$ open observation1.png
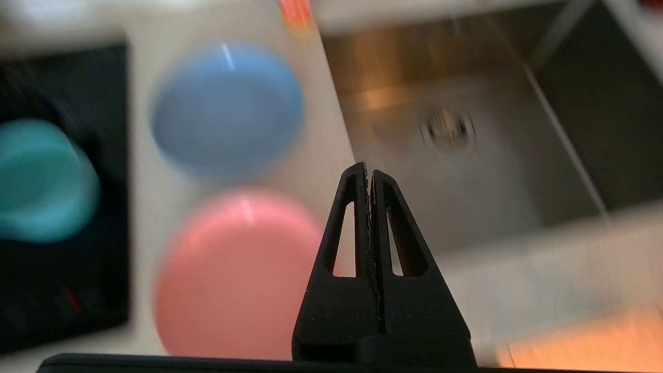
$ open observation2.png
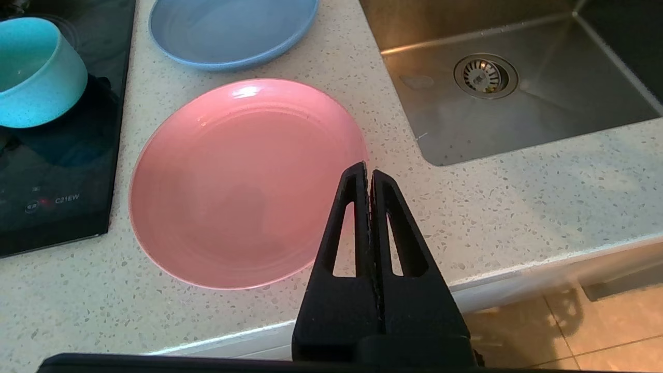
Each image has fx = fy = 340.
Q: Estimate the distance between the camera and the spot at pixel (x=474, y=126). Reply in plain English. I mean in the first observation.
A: The camera sees the spot at pixel (x=474, y=126) at a depth of 72.0cm.
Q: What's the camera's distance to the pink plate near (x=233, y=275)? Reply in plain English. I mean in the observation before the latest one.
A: The distance from the camera to the pink plate near (x=233, y=275) is 38.7cm.
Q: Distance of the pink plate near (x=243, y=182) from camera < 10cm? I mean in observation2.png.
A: No.
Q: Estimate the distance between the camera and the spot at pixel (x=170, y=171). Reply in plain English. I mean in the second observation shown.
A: Along the camera's viewing axis, the spot at pixel (x=170, y=171) is 30.3cm out.
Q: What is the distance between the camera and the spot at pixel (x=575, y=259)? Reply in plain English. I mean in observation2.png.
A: The picture puts the spot at pixel (x=575, y=259) at a depth of 25.8cm.
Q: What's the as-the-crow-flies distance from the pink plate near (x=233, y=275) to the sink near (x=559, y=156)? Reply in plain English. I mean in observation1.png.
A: The real-world distance between the pink plate near (x=233, y=275) and the sink near (x=559, y=156) is approximately 68.6cm.
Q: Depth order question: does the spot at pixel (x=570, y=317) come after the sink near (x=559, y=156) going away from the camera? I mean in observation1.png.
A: No.
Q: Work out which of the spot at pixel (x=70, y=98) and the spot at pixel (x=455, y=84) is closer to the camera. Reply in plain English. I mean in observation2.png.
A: Of the spot at pixel (x=70, y=98) and the spot at pixel (x=455, y=84), the camera is closer to the spot at pixel (x=70, y=98).
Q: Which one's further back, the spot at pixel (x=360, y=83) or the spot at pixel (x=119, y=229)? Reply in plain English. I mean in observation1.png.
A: In terms of distance to the camera, between the spot at pixel (x=360, y=83) and the spot at pixel (x=119, y=229) the larger belongs to the spot at pixel (x=360, y=83).
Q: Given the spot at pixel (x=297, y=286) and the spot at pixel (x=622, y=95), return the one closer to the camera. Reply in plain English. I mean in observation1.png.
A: In the depth comparison of the spot at pixel (x=297, y=286) and the spot at pixel (x=622, y=95), the closer one is the spot at pixel (x=297, y=286).
